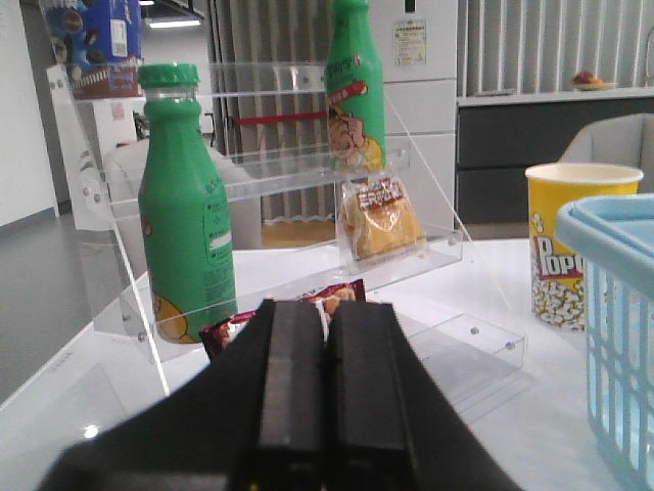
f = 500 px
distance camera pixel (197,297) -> 38.0 centimetres
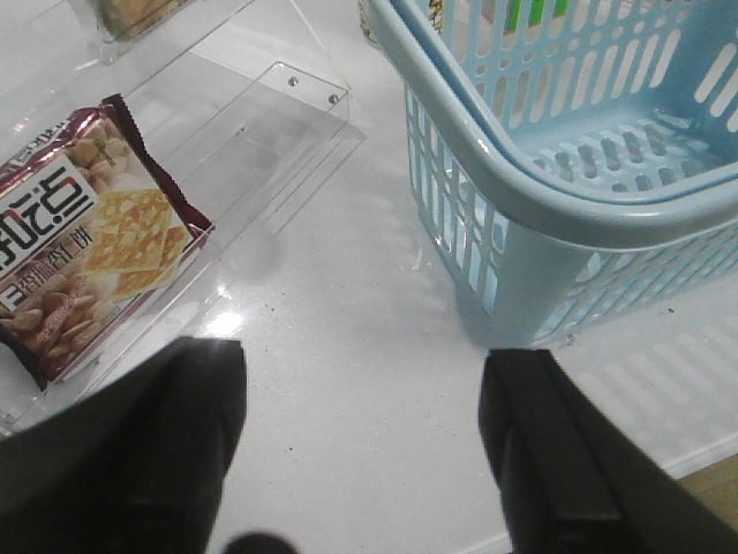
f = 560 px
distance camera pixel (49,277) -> 32.6 centimetres
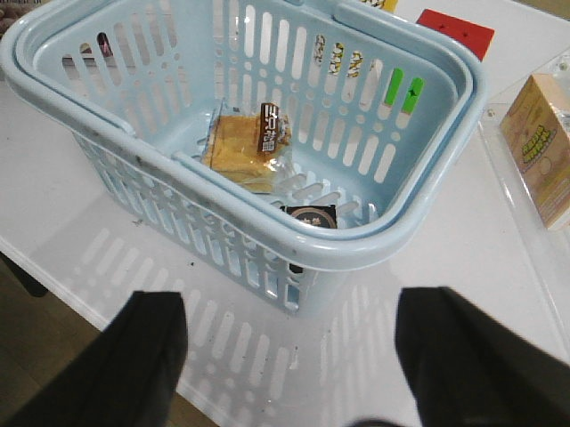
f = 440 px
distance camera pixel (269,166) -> 43.3 centimetres
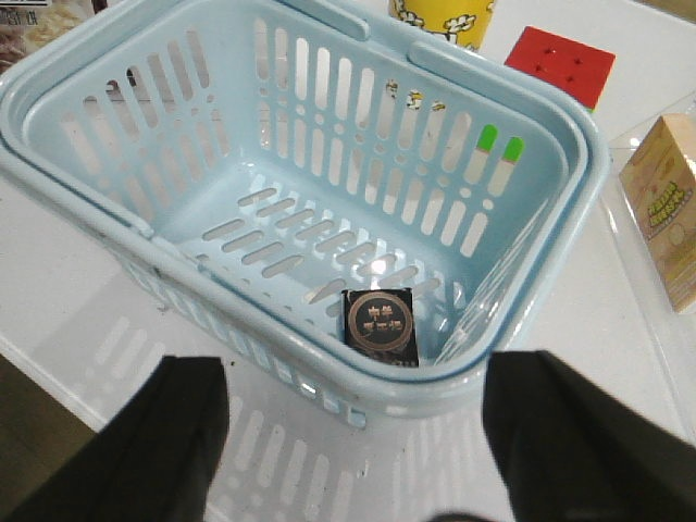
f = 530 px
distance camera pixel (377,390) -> 21.6 centimetres
